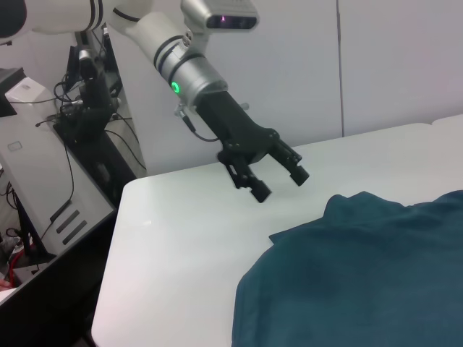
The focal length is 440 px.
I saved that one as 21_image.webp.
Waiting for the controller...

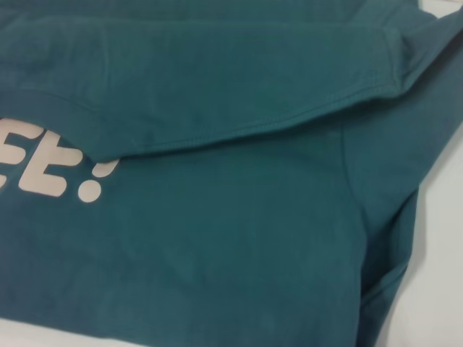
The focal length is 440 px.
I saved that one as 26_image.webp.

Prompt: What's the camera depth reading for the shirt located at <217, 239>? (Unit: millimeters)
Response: 237 mm

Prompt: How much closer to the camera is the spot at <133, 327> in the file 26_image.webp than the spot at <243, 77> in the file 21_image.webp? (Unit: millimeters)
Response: 556 mm

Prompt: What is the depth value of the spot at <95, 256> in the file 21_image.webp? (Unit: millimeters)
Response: 750 mm

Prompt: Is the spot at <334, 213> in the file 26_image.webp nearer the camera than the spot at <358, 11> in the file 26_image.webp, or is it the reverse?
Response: the spot at <334, 213> in the file 26_image.webp

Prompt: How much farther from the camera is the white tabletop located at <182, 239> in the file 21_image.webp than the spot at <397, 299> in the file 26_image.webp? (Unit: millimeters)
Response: 407 mm

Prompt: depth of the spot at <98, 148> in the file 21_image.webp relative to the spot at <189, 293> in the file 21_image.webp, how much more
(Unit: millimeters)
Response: 1221 mm

